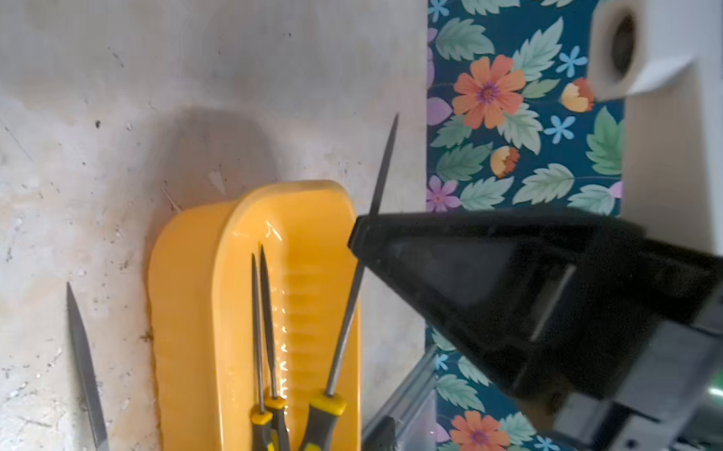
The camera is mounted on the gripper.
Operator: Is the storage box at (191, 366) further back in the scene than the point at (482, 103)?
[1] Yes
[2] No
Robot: [2] No
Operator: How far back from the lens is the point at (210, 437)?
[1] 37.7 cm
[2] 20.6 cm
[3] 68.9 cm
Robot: [2] 20.6 cm
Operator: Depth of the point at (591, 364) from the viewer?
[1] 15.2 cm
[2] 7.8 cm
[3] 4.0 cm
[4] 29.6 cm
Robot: [1] 15.2 cm
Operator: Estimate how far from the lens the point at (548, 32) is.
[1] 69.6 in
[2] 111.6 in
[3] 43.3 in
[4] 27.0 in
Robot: [4] 27.0 in
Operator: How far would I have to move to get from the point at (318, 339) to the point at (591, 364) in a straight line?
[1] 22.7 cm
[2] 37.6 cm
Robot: [1] 22.7 cm
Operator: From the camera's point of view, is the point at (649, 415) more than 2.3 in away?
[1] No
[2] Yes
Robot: [2] Yes
